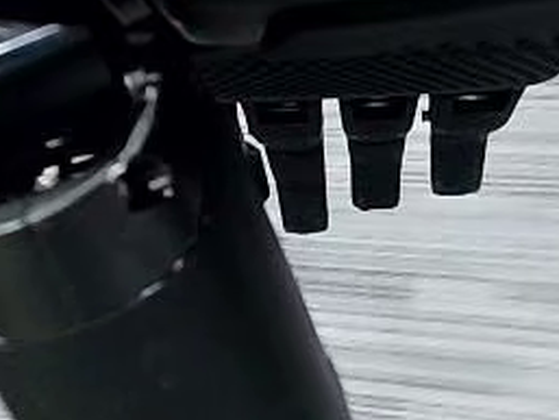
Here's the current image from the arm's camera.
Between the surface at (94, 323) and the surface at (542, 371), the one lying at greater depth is the surface at (542, 371).
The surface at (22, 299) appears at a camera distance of 60 millimetres.
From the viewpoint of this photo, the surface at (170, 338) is 66 millimetres away.
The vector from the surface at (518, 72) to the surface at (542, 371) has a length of 609 millimetres.
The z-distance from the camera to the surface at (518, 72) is 71 millimetres.
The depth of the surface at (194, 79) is 68 millimetres.
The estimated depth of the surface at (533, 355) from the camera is 617 millimetres.
